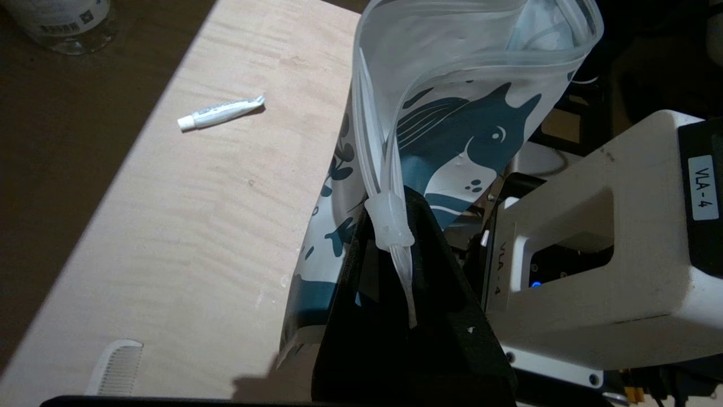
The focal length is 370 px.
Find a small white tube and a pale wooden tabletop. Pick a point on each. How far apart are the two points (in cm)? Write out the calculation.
Small white tube: at (221, 113), depth ≈ 30.3 cm
Pale wooden tabletop: at (187, 225), depth ≈ 27.9 cm
Offset in the image plane ≈ 9.3 cm
Depth offset = 30.3 − 27.9 = 2.4 cm
Total distance = √(offset in the image plane² + depth offset²) = √(9.3² + 2.4²) = 9.6 cm
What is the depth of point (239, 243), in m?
0.28
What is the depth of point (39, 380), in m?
0.23
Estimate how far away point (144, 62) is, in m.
0.32
